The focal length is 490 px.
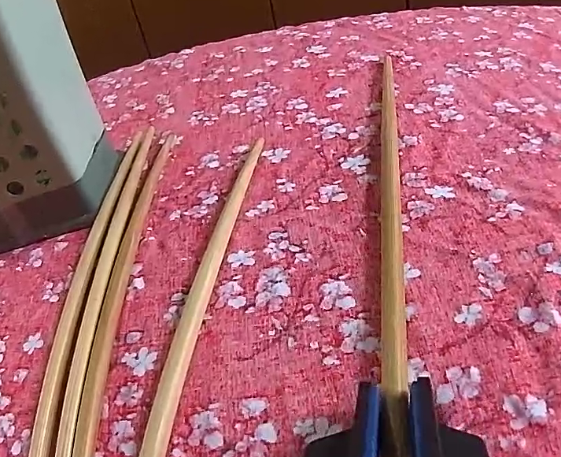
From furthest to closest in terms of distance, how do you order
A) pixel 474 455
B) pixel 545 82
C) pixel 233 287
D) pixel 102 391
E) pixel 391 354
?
pixel 545 82 → pixel 233 287 → pixel 102 391 → pixel 391 354 → pixel 474 455

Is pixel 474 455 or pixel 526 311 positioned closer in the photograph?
pixel 474 455

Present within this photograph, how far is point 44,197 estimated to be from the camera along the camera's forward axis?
21.8 centimetres

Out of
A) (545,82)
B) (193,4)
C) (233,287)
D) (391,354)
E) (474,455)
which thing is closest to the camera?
(474,455)

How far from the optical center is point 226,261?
0.185 m

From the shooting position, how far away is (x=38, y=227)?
0.229 meters

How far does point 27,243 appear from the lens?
0.234 metres

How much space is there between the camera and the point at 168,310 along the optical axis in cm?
17.5

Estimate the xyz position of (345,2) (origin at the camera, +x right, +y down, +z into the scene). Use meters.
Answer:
(0.159, -0.659, 1.305)

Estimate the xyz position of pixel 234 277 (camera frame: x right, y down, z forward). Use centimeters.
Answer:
(-1.7, 1.8, 17.8)

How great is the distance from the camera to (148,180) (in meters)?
0.231

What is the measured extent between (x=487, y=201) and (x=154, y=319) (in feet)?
0.440

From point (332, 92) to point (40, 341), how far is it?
19.3 centimetres

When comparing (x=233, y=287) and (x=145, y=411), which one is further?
(x=233, y=287)

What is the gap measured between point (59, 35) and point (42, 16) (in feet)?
0.056

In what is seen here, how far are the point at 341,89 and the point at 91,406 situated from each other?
20.2 cm

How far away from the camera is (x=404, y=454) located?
112 millimetres

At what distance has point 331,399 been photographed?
5.25 inches

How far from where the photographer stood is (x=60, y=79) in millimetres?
205

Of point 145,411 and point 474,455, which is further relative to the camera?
point 145,411

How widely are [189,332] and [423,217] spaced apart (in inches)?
3.71

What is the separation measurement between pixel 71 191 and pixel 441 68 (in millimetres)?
209

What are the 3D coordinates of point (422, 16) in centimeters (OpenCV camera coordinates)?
(9.7, -15.9, 32.6)
